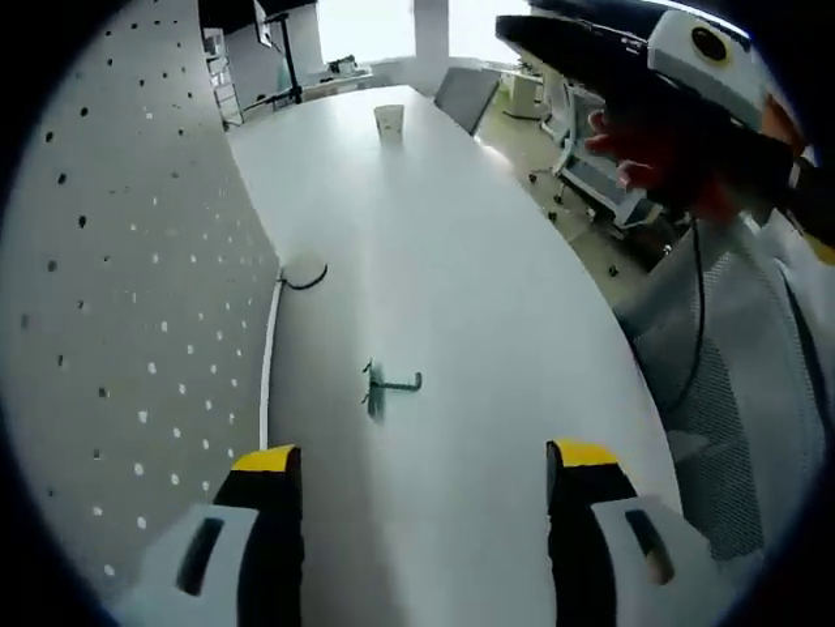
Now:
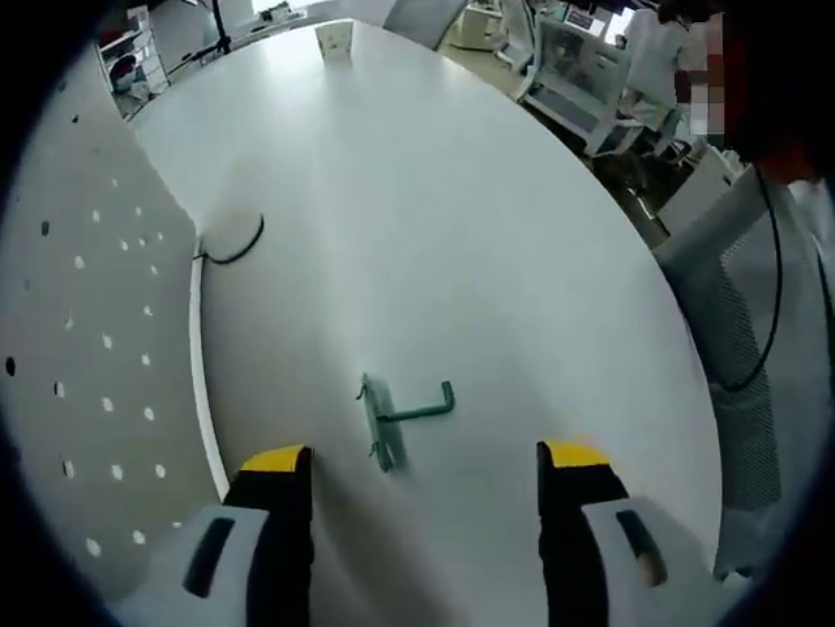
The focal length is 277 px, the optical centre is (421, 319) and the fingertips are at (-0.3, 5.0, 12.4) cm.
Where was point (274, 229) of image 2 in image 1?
[335, 271]
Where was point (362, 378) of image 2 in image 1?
[369, 359]
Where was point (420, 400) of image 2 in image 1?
[401, 379]
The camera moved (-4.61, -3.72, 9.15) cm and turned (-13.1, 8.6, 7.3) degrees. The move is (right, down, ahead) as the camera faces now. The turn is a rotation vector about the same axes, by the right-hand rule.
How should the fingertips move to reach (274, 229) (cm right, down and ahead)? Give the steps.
Match in image 1: (335, 271)
Lens distortion: too large to triangulate
Depth: about 16.4 cm
Right of the camera: about -10.1 cm
Down from the camera: about -6.2 cm
From the fingertips = (right, down, depth) - fingertips = (-10.1, -6.2, 16.4) - (-0.3, 5.0, 12.4) = (-9.8, -11.2, 4.0) cm
If I closed now, would that point be between the fingertips? no
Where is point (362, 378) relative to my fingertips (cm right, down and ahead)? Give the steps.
Match in image 1: (369, 359)
Lens distortion: small
Without the rotation = (369, 359) rotated by (13.1, -8.6, -7.3) degrees = (327, 305)
Disparity in y = 305 - 378 = -73 px
Pixels from centre = 305 - 319 = -14 px
Depth = (focal length * move down - pixels from centre * move ahead) / disparity = (277 * (-3.72) - (-14) * 9.15) / (-73) = (-1030.44 - (-128.1)) / (-73) = -902.34 / (-73) = 12.4 cm
Right of the camera: about -2.8 cm
Down from the camera: about 2.7 cm
From the fingertips = (right, down, depth) - fingertips = (-2.8, 2.7, 12.4) - (-0.3, 5.0, 12.4) = (-2.5, -2.3, 0.0) cm
If I closed now, would that point be between the fingertips? no
